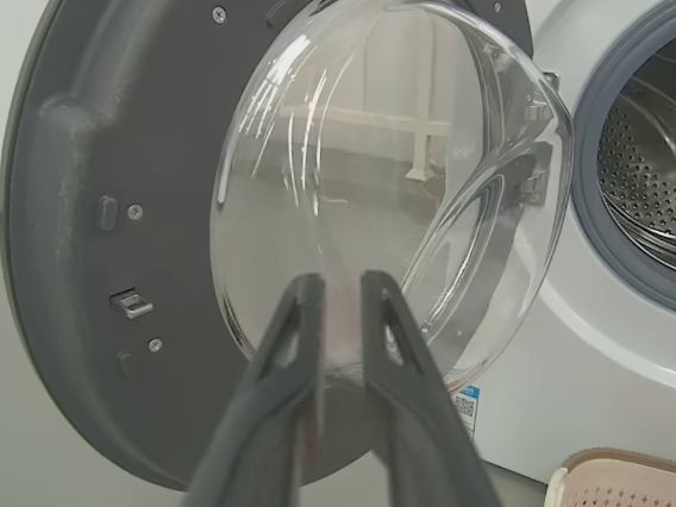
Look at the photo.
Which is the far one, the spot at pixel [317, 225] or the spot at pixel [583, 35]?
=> the spot at pixel [583, 35]
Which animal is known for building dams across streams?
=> The beaver
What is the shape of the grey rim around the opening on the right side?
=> The grey rim is circular.
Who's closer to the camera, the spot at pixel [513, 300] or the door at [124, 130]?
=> the door at [124, 130]
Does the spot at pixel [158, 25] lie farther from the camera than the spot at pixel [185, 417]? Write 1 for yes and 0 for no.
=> 0
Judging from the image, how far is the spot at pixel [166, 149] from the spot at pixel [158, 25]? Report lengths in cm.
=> ~5.9 cm
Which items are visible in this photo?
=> The photo shows an open washing machine door, a metal drum, a plastic basket and the two fingers of a gripper.
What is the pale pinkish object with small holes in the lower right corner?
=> A plastic basket
